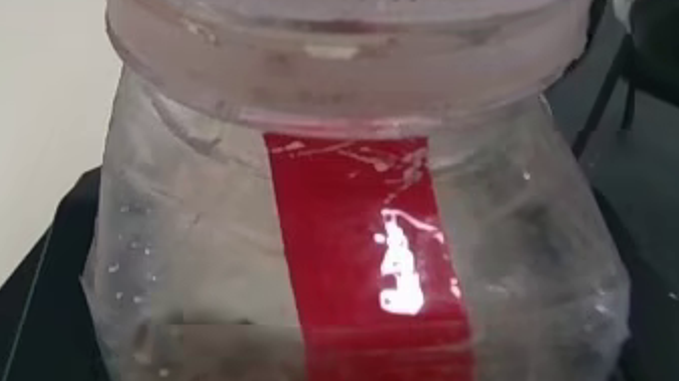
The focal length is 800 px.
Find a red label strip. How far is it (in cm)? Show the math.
Location: (375, 281)
Edge pixels: (306, 365), (470, 345)
Size in pixels = sqrt((470 - 306)^2 + (365 - 345)^2) = 165 px
Physical size ≈ 1.2 cm
Distance from the camera = focal length * physical size / size in pixels = 800 * 1.2 / 165 = 5.8 cm
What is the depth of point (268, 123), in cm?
5.8
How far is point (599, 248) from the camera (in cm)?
6.3
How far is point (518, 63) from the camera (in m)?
0.059
